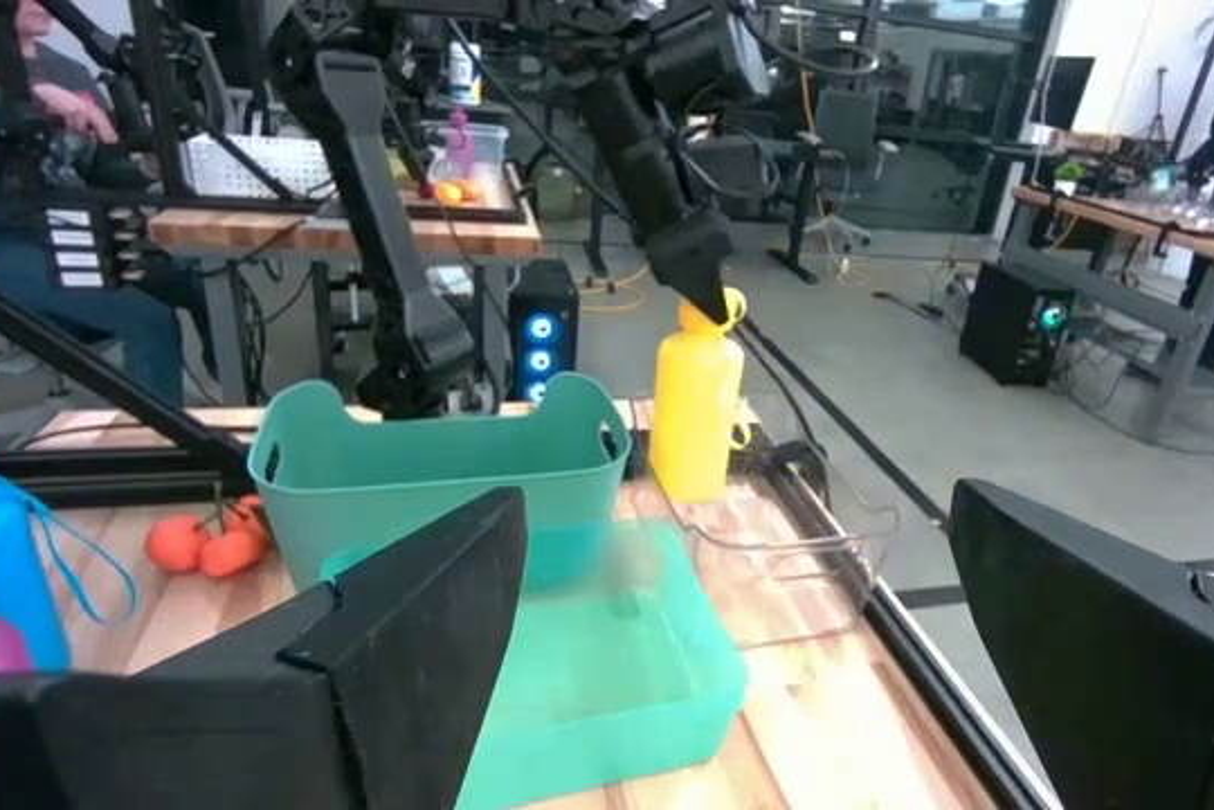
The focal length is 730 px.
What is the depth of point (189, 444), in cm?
61.9
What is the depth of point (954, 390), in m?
3.470
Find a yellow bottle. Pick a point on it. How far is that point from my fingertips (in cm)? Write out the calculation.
Where the fingertips would meet: pixel (757, 525), depth ≈ 10.9 cm
Yellow bottle: pixel (702, 358), depth ≈ 58.6 cm
Forward = object depth − fingertip depth = 58.6 − 10.9 = 47.7 cm
Right of the fingertips ≈ 0.2 cm
Down from the fingertips ≈ -5.2 cm
Distance = √(forward² + right² + down²) = √(47.7² + 0.2² + (-5.2)²) = 48.0 cm
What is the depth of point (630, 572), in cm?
60.8
